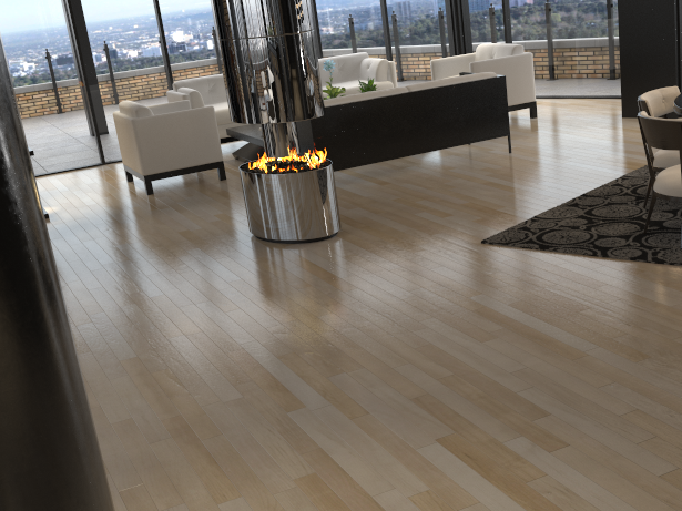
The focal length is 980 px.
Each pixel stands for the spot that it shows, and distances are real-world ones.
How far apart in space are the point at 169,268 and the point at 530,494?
4.16 m

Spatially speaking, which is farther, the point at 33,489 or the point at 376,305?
the point at 376,305

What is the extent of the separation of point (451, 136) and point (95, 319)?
4308 millimetres

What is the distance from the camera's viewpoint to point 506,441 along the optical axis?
3.86m

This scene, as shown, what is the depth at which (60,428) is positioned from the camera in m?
2.23

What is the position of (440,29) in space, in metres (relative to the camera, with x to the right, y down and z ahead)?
(1.37, -3.07, 13.44)

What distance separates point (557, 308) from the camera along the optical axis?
5.23 metres

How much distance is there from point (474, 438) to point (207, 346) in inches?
77.3

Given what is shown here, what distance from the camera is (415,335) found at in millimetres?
5136

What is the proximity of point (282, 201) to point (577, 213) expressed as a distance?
84.2 inches

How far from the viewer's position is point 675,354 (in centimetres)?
444

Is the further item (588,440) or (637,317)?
(637,317)

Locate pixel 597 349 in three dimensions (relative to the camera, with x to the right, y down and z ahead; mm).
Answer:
(1230, 452, 4619)

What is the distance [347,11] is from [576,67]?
9.93ft

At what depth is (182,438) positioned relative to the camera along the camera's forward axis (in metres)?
4.31

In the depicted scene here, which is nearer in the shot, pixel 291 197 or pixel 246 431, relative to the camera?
pixel 246 431

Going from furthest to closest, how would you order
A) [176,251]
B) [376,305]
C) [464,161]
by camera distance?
1. [464,161]
2. [176,251]
3. [376,305]

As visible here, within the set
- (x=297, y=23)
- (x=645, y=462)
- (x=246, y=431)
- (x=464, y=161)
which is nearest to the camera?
(x=645, y=462)

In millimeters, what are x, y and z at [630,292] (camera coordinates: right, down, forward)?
(1602, 201, 5327)

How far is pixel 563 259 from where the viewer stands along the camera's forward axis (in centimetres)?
604

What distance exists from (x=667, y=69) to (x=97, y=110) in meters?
6.52

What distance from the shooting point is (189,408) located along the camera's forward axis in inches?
182

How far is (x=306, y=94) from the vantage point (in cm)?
696
